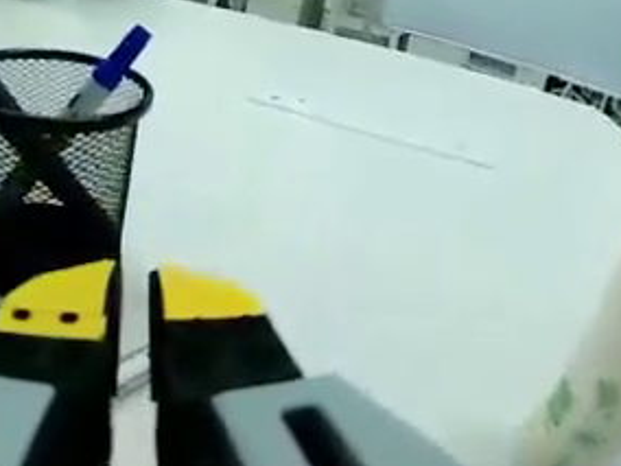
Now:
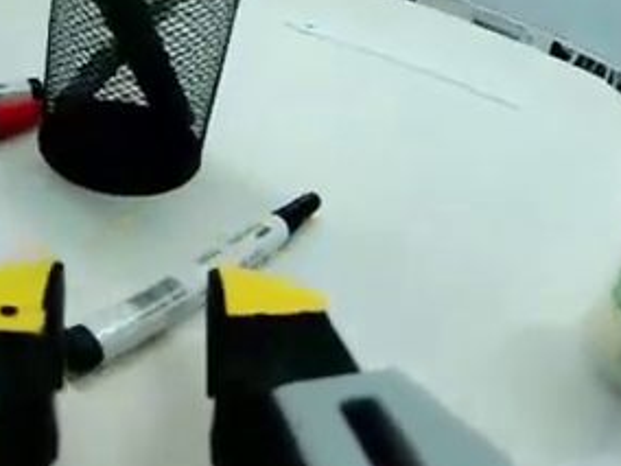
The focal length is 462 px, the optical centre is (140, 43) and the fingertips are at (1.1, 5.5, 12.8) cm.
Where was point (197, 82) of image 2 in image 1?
[109, 194]
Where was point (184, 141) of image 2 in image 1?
[103, 245]
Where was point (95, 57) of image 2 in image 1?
[11, 175]
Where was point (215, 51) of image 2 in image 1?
[120, 170]
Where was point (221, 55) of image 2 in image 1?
[121, 179]
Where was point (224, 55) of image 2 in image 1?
[125, 178]
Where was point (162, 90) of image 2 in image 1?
[77, 202]
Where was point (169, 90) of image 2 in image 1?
[83, 202]
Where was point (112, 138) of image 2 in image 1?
[37, 243]
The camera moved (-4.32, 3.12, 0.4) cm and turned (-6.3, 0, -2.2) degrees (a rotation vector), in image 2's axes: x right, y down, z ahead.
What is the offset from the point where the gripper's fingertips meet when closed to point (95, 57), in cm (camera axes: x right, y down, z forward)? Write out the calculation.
In image 1: (11, 175)
Lens distortion: too large to triangulate
Depth by eye ≈ 17.2 cm
Right of the camera = (x − centre x) × depth / focal length = (95 − 140) × 17.2 / 462 = -1.7 cm
Down from the camera = (y − centre y) × depth / focal length = (57 − 43) × 17.2 / 462 = 0.5 cm
From the fingertips = (right, down, depth) − fingertips = (-1.7, 0.5, 17.2) − (1.1, 5.5, 12.8) = (-2.8, -5.0, 4.4) cm
Is that point where the fingertips would close? no
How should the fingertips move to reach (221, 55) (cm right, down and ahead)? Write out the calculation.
In image 1: (121, 179)
Lens distortion: small
Without the rotation = (121, 179) rotated by (6.3, 0, 2.2) degrees = (117, 125)
Disparity in x = 117 − 221 = -104 px
Pixels from centre = 117 − 140 = -23 px
Depth = (focal length × move right − pixels from centre × move ahead) / disparity = (462 × (-4.32) − (-23) × 0.4) / (-104) = (-1995.84 − (-9.2)) / (-104) = -1986.64 / (-104) = 19.1 cm
Right of the camera = (x − centre x) × depth / focal length = (221 − 140) × 19.1 / 462 = 3.3 cm
Down from the camera = (y − centre y) × depth / focal length = (55 − 43) × 19.1 / 462 = 0.5 cm
From the fingertips = (right, down, depth) − fingertips = (3.3, 0.5, 19.1) − (1.1, 5.5, 12.8) = (2.2, -5.0, 6.3) cm
Is that point where the fingertips would close? no
